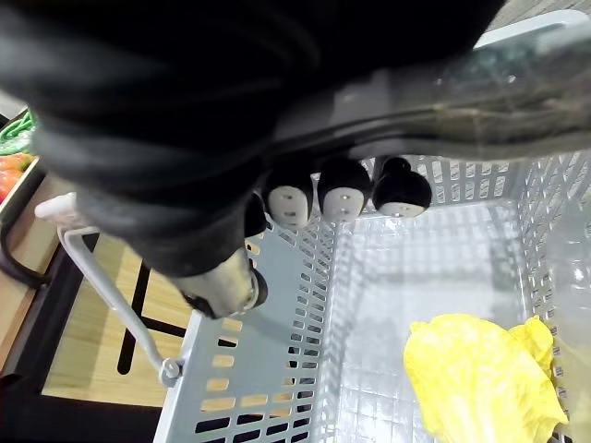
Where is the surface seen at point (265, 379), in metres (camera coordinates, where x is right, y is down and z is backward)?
(-0.021, 0.134, -0.254)

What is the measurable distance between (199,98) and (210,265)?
0.139ft

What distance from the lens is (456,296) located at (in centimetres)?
29.6

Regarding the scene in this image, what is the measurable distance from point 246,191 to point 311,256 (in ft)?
0.888

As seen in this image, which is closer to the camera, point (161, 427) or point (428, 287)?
point (161, 427)

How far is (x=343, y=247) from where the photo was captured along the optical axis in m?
0.378

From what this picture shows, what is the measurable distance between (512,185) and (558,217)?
0.332 ft

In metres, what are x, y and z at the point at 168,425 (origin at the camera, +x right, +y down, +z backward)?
(-0.075, 0.122, -0.174)

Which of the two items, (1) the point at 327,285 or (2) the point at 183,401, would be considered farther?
(1) the point at 327,285

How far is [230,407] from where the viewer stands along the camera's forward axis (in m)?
0.215

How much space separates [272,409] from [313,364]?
0.075 meters

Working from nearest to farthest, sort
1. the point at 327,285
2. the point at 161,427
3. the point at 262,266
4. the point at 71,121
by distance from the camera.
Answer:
the point at 71,121, the point at 161,427, the point at 262,266, the point at 327,285

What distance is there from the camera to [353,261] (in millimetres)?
366

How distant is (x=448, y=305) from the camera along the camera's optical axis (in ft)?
0.972

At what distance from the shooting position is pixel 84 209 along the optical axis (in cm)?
6.0

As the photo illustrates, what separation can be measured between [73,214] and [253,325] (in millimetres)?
173

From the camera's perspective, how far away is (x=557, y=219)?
0.681ft

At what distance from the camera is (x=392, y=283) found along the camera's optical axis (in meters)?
0.334

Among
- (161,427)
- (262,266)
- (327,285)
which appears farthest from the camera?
(327,285)

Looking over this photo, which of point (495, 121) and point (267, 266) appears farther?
point (267, 266)

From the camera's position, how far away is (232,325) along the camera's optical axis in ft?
0.751

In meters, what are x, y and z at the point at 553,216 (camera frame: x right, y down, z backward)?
(0.206, -0.012, -0.214)
